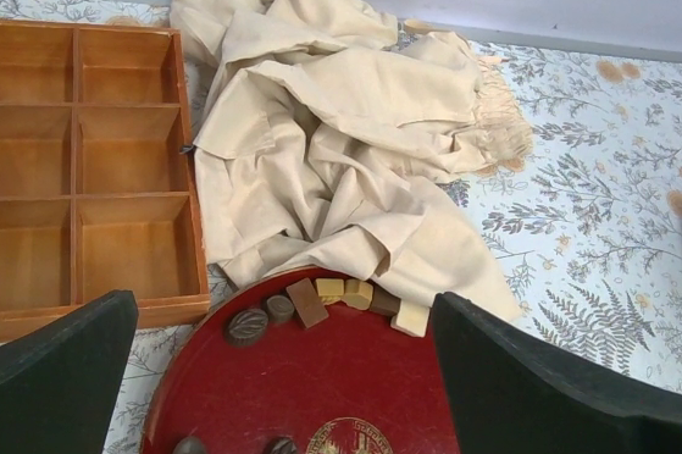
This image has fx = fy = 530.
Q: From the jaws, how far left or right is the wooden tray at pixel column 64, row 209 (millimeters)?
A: left 164
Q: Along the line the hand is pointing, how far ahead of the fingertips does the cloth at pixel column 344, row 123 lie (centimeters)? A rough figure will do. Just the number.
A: 27
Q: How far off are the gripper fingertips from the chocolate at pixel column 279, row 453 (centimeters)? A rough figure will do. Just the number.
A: 25
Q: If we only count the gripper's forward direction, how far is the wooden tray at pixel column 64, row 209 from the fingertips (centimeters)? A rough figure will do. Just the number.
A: 18
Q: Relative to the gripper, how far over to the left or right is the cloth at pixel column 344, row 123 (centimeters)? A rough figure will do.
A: right 5
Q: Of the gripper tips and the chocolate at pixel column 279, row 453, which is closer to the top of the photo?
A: the gripper tips
